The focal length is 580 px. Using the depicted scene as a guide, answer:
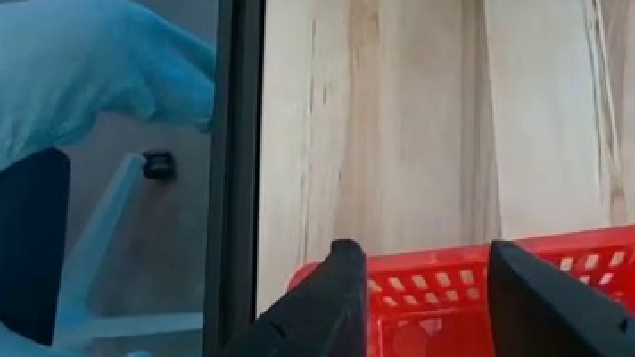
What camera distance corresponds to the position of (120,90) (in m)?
0.813

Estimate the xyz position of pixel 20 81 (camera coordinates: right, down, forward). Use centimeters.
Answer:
(-34.7, -11.5, 71.9)

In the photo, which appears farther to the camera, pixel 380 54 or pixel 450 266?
pixel 380 54

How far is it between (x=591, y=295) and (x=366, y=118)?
0.161m

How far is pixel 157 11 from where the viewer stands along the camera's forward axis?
1329 mm

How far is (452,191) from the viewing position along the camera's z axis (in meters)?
0.215

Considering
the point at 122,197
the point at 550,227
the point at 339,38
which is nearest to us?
the point at 550,227

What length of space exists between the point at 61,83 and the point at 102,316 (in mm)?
666

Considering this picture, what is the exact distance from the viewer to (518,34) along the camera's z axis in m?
0.219

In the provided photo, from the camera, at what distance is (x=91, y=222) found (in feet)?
3.943

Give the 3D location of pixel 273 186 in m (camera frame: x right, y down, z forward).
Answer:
(-0.017, 0.003, 0.239)

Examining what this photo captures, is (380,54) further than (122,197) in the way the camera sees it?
No

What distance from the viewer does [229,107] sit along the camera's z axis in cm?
25.4

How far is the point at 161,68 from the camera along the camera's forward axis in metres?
0.846

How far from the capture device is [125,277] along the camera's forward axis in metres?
1.273

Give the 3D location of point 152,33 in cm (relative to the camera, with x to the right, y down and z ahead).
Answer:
(-22.7, -20.4, 83.5)

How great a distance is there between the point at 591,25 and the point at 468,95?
0.177ft

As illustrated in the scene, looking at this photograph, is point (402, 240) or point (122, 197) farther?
point (122, 197)

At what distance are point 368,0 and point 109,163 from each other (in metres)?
1.209

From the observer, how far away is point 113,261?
1290 mm

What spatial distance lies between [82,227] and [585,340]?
4.519 feet

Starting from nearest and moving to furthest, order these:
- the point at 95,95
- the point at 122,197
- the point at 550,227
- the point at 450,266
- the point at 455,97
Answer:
1. the point at 450,266
2. the point at 550,227
3. the point at 455,97
4. the point at 95,95
5. the point at 122,197

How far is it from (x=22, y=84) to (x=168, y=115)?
0.222 meters
